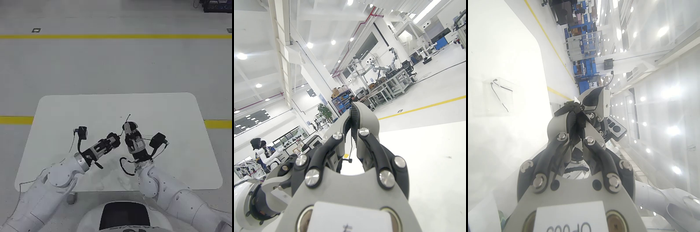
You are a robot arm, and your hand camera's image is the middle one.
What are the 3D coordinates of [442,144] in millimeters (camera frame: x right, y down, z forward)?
(319, 95, 343)

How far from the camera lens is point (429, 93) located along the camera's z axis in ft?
7.979

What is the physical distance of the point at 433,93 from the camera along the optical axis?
7.584 feet

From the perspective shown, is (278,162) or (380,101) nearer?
(278,162)

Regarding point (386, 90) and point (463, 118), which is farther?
point (386, 90)

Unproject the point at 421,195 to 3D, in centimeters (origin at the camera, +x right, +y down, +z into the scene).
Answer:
(18.4, 20.4, 26.9)

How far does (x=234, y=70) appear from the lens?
6.371 metres

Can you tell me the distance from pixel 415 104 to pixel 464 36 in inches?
60.97

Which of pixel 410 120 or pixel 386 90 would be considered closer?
pixel 410 120

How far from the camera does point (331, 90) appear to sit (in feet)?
20.012

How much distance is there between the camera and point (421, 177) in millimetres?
301

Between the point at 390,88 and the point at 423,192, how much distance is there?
4346 mm

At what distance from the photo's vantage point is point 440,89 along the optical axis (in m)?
2.251

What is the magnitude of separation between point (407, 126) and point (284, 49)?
7.366m

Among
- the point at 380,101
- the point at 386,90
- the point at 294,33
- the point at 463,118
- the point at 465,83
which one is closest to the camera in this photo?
the point at 463,118

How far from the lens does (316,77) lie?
19.443 ft

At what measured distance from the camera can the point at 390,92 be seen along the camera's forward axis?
12.922 ft

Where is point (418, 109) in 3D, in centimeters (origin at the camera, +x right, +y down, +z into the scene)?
(150.6, -14.6, 211.8)

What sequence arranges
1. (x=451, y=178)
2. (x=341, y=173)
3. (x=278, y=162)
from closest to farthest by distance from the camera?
(x=451, y=178)
(x=341, y=173)
(x=278, y=162)

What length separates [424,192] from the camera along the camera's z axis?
270mm

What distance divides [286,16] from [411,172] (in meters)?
6.996

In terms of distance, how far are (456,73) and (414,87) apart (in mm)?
1147

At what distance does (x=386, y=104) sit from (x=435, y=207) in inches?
156.59
